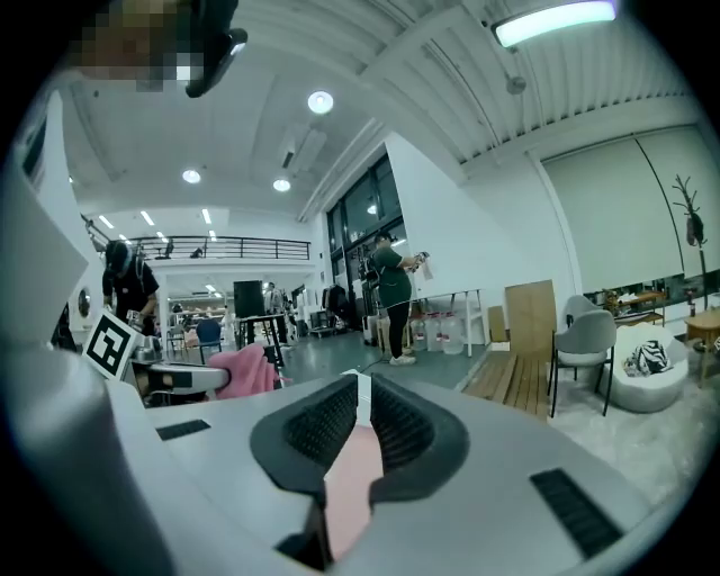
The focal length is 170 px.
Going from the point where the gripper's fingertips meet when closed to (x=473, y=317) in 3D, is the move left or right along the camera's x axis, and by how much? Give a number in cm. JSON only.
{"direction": "right", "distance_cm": 130.4}

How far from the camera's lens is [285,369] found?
86.99 inches

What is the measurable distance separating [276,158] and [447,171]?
5.11 metres

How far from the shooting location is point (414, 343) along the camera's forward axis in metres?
2.48

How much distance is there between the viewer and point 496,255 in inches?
79.69

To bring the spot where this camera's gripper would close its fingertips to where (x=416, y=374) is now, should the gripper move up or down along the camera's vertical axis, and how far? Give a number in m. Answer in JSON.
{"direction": "down", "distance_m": 0.789}

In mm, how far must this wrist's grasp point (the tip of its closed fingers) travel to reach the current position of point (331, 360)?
2600

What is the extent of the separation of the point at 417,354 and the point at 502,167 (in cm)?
303.0

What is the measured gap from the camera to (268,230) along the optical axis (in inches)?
231.92

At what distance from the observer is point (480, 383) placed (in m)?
1.27

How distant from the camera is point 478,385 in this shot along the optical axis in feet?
4.08

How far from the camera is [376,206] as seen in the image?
4.29 m

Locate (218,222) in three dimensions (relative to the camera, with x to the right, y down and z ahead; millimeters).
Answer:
(-5380, -2595, 4971)

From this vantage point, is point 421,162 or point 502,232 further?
point 421,162

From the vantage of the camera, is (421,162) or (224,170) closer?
(421,162)

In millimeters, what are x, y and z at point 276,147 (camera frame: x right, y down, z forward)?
(-2582, -4254, 3832)

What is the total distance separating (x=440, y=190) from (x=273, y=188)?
5.94 m

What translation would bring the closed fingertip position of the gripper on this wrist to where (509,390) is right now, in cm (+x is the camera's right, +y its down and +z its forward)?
(130.2, 83.1, 101.5)

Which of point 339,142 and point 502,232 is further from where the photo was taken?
point 339,142

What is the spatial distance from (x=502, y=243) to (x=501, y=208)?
0.51m

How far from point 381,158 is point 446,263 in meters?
3.61

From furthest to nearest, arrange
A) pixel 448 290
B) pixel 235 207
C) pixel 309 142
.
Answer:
pixel 235 207 > pixel 309 142 > pixel 448 290

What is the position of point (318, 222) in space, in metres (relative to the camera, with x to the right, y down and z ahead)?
(-1.706, -2.660, 6.136)

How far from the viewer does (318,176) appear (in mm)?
5243

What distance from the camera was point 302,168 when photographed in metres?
4.47

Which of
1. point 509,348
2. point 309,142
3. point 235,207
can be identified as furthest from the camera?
point 235,207

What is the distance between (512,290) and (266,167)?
7.08 metres
